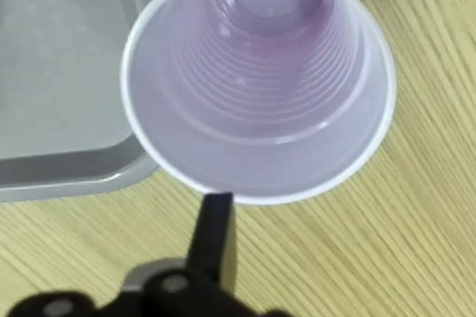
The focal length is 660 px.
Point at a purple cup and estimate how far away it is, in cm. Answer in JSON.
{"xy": [260, 81], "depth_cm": 29.1}
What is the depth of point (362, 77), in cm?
24.9
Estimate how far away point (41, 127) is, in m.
0.364
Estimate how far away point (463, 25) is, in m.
0.333
